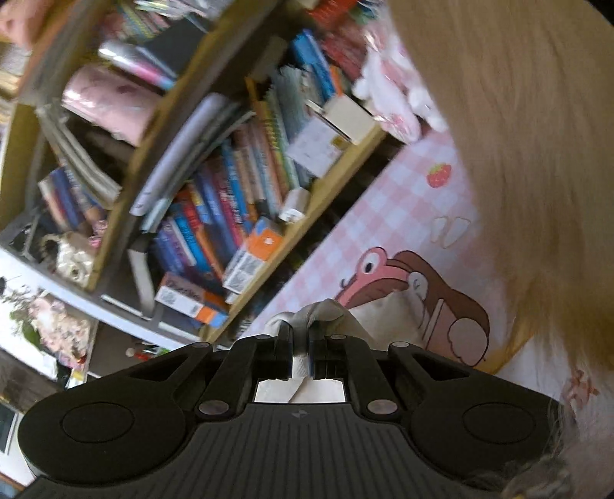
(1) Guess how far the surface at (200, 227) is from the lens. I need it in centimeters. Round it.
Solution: 53
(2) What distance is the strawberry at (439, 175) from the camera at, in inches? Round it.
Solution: 12
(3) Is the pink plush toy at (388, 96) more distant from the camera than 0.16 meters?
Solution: Yes
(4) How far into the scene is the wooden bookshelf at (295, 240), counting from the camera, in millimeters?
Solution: 481
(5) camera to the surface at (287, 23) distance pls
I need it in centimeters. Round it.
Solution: 40
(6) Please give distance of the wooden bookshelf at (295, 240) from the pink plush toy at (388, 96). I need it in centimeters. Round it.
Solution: 27
